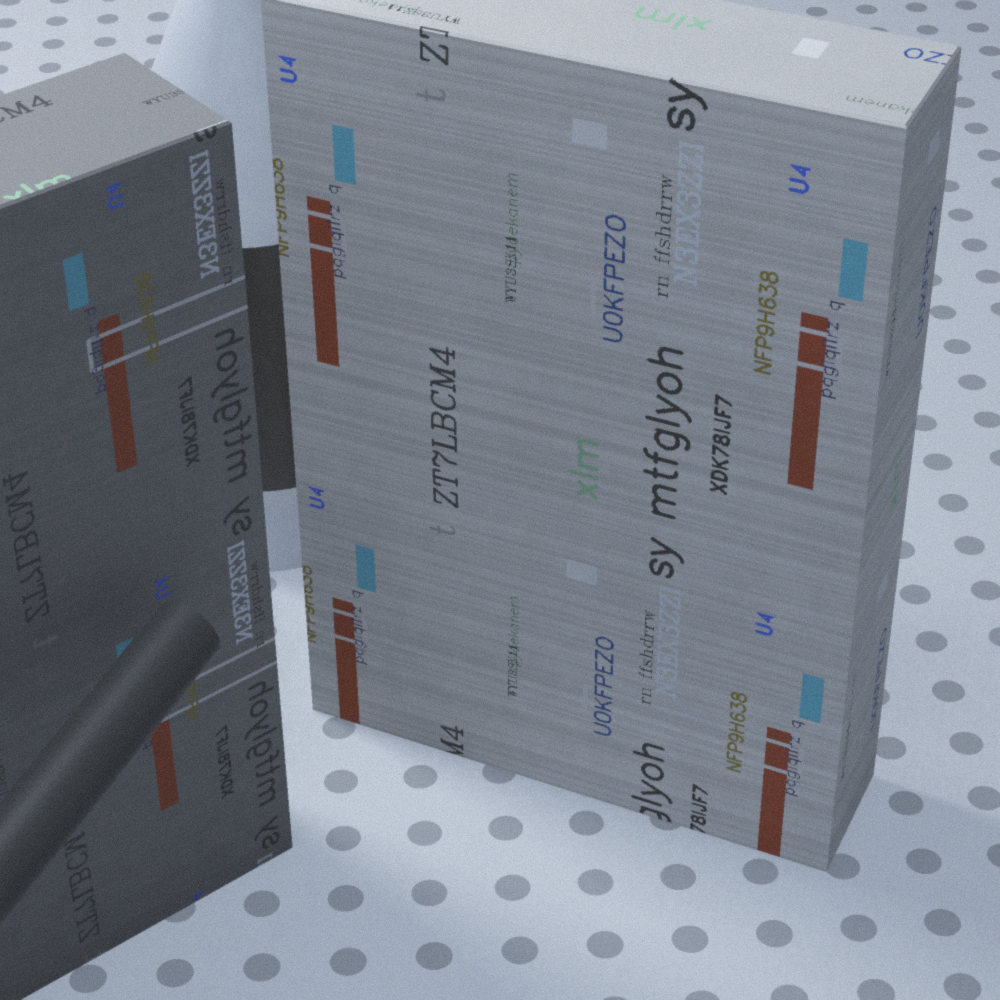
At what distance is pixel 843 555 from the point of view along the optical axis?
2.426 feet

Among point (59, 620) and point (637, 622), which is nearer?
point (59, 620)

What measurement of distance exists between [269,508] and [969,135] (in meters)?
0.49

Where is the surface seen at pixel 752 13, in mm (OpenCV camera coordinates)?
(74, -142, 702)

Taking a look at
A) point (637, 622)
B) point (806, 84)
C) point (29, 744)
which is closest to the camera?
point (806, 84)

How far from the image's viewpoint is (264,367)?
895 mm

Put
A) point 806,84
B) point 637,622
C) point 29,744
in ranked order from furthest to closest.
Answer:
point 637,622, point 29,744, point 806,84

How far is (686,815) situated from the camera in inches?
32.85

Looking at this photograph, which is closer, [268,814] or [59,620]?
[59,620]

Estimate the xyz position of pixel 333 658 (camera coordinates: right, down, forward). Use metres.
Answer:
(-0.060, 0.057, 0.867)

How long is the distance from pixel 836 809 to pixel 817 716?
4.4 cm

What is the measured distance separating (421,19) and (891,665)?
0.34 meters

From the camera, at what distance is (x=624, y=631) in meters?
0.80

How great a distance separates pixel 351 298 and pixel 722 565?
0.15 metres

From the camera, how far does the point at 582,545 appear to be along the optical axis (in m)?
0.78

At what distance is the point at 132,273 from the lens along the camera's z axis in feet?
2.18

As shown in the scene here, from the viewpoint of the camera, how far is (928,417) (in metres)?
1.03

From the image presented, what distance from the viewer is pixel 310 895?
81.5 centimetres

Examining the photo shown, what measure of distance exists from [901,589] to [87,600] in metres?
0.36

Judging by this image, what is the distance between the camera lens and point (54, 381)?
0.66m

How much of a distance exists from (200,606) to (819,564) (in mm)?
193

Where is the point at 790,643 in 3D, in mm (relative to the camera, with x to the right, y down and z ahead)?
(93, 46, 769)
